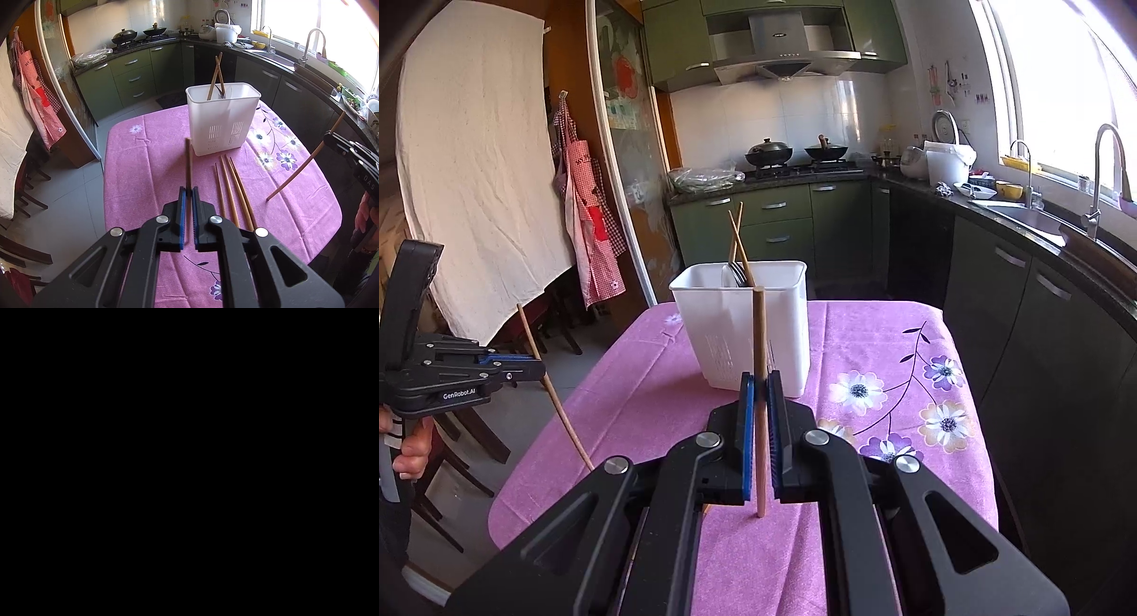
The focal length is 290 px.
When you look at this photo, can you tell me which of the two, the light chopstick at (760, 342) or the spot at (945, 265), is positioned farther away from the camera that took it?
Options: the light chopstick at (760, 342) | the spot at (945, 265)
the spot at (945, 265)
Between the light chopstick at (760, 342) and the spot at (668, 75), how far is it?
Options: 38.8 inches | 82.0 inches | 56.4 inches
82.0 inches
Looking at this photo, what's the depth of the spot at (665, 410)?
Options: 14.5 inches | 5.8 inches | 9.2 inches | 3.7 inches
14.5 inches
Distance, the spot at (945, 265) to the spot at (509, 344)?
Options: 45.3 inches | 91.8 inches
91.8 inches
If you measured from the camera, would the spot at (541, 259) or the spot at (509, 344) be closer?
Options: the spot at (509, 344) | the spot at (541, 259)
the spot at (541, 259)
